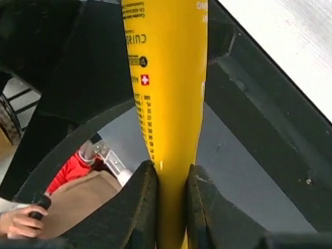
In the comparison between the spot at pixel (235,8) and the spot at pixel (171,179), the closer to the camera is the spot at pixel (171,179).
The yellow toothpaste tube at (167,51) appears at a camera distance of 5 inches.
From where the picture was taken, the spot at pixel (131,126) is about 30 inches away.
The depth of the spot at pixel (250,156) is 21 inches.
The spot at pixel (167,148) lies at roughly 5 inches from the camera.
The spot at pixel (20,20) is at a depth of 6 inches.
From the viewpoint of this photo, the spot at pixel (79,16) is 7 inches away.
